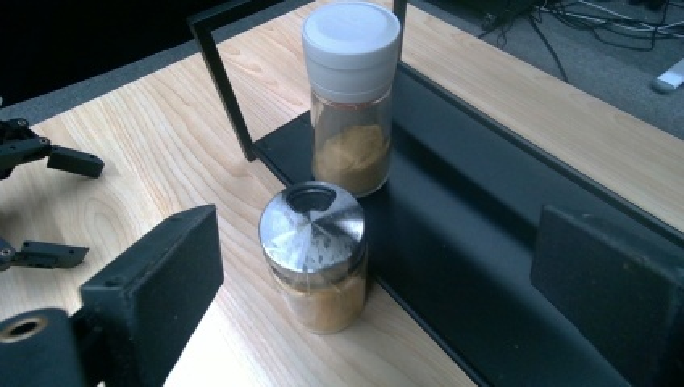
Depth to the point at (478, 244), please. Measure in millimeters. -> 279 mm.
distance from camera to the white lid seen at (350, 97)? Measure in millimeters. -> 235 mm.
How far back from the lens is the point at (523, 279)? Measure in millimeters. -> 261 mm.
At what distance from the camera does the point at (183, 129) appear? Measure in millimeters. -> 390 mm.
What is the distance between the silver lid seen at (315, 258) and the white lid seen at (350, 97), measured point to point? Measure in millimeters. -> 112 mm.
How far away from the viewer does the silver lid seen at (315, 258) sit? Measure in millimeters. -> 186 mm.
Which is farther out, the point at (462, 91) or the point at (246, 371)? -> The point at (462, 91).
